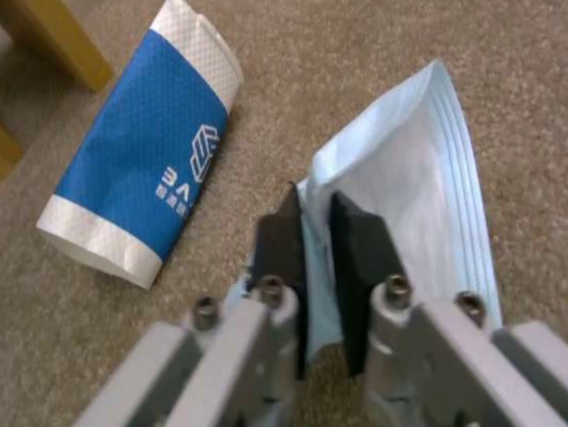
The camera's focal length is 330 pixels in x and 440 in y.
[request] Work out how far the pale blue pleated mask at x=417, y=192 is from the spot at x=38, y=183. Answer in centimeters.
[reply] Approximately 33.0 cm
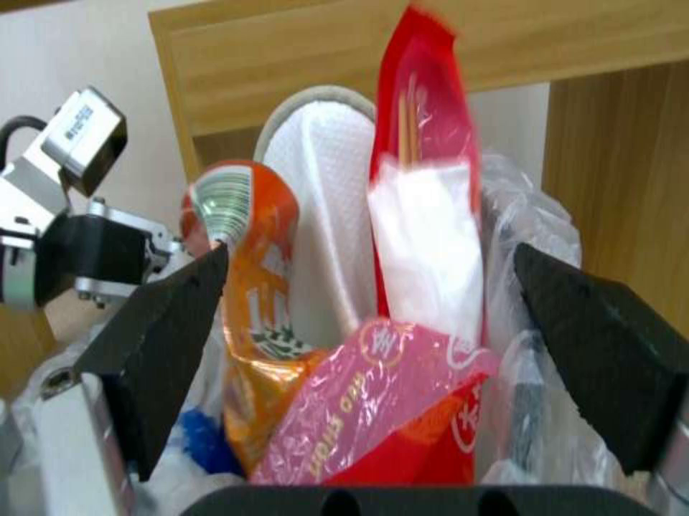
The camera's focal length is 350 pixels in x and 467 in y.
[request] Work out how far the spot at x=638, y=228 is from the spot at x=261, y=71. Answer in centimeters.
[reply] Approximately 51.9 cm
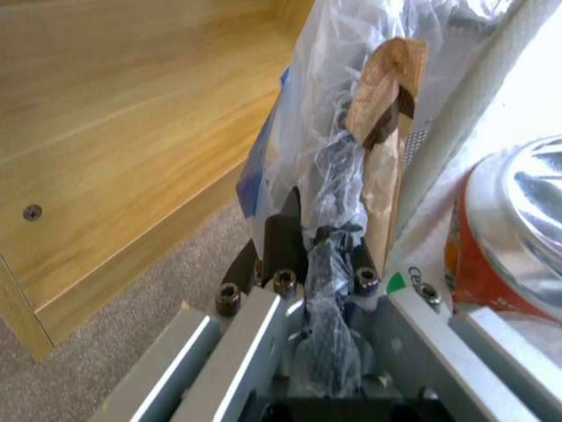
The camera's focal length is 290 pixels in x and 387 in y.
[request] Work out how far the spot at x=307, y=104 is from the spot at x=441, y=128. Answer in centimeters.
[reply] Approximately 5.9 cm
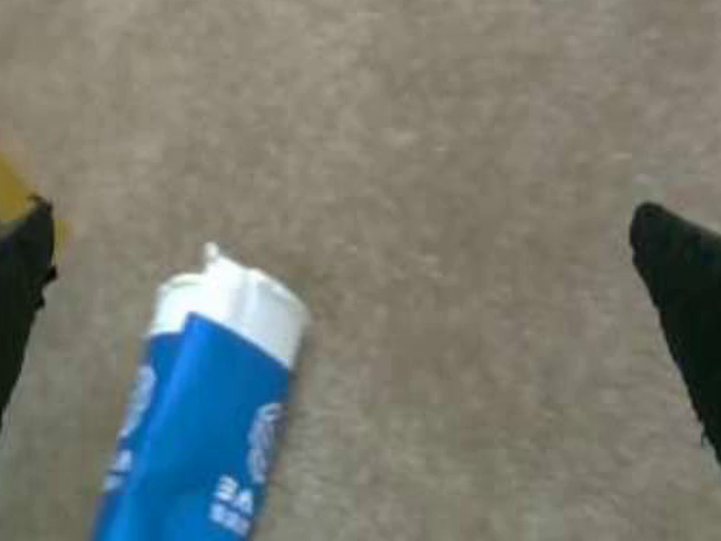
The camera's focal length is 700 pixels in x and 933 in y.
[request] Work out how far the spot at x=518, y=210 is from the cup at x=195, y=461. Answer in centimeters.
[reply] Approximately 16.7 cm
